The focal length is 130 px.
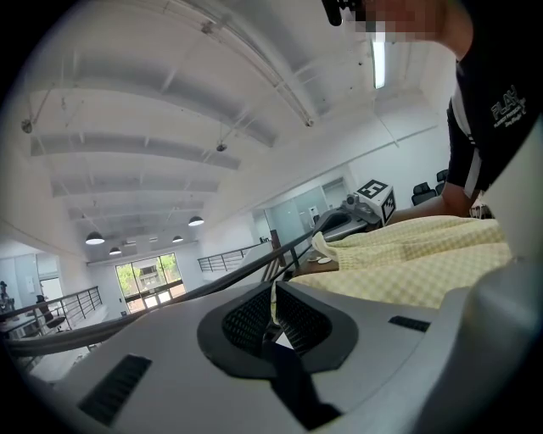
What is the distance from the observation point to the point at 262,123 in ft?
8.90

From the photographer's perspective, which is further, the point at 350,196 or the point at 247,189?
the point at 247,189

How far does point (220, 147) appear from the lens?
6.853ft

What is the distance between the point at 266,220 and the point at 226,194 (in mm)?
2356

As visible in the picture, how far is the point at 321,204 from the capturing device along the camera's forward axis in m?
4.96

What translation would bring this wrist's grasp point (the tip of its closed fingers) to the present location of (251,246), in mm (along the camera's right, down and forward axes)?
(-776, 1045, 4813)

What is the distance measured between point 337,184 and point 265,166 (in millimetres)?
3178

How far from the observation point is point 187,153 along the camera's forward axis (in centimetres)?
286.0

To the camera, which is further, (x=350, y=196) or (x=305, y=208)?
(x=305, y=208)

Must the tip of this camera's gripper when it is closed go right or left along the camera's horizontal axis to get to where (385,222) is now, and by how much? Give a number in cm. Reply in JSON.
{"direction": "right", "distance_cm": 22.2}

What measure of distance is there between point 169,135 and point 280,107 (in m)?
2.54

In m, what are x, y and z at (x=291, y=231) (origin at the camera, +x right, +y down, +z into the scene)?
(0.944, 0.632, 5.899)

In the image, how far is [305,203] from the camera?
5343mm

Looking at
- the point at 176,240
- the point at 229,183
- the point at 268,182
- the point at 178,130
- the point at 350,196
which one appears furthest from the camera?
the point at 176,240

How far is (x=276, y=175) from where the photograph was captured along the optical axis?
366.9 centimetres

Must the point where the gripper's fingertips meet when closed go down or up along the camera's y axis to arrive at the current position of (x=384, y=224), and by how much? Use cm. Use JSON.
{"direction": "up", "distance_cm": 4.2}

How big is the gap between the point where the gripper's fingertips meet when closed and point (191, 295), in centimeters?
80.9

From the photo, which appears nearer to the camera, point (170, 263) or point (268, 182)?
point (268, 182)

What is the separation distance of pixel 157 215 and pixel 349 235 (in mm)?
6784

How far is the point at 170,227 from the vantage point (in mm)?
6017

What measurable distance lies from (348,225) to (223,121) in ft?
10.00

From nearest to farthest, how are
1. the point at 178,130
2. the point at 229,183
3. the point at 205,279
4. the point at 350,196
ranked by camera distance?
the point at 350,196 → the point at 178,130 → the point at 229,183 → the point at 205,279

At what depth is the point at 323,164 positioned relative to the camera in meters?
2.88

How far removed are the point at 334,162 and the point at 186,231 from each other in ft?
25.61

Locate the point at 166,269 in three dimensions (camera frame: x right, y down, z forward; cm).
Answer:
(-572.1, 279.2, 561.1)

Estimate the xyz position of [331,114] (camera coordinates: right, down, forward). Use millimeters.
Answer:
(1477, -2552, 2472)

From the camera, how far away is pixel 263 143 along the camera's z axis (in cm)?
322.4
